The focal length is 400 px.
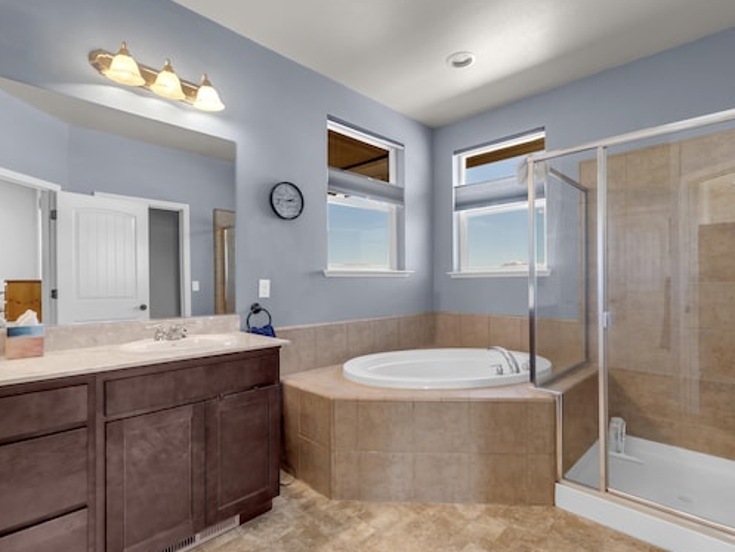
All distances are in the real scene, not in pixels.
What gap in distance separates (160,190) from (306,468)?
1711 millimetres

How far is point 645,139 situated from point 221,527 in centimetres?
279

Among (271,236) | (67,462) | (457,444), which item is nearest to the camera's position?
(67,462)

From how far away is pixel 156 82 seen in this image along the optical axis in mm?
2111

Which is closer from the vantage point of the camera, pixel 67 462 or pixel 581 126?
pixel 67 462

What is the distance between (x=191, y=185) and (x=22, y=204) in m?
0.74

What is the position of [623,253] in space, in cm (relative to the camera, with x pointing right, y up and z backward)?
(144, 12, -219)

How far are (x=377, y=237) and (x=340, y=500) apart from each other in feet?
6.84

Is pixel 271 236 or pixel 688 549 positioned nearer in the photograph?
pixel 688 549

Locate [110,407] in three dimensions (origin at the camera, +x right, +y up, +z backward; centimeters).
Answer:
(-95, -49, -150)

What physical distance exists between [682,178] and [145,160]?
292cm

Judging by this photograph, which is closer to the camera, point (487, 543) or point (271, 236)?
point (487, 543)

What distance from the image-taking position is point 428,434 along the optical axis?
6.75 feet

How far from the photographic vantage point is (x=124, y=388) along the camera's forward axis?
1532mm

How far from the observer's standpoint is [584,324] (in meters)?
2.28

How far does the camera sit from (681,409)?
2241mm

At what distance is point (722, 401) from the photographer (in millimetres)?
2090

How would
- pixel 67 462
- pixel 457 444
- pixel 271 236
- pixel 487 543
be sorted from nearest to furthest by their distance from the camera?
pixel 67 462
pixel 487 543
pixel 457 444
pixel 271 236

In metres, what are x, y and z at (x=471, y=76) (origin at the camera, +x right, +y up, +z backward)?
(0.75, 1.42, -2.85)

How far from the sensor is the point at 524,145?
10.9 feet

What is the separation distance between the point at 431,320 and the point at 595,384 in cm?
173

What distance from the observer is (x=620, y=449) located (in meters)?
2.07

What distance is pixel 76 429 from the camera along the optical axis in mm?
1426
